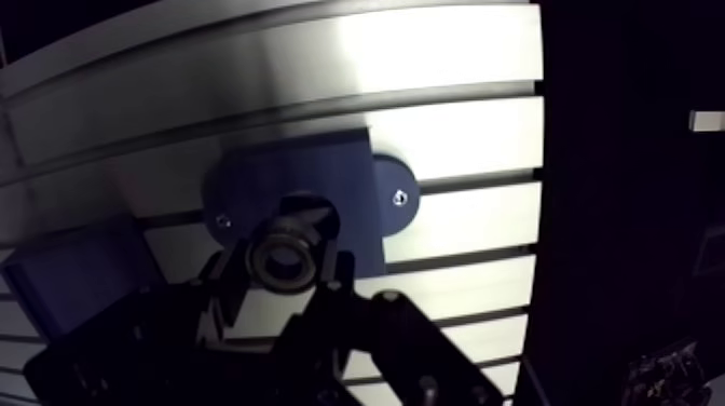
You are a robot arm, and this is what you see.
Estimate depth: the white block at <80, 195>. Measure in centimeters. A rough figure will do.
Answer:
Around 22 cm.
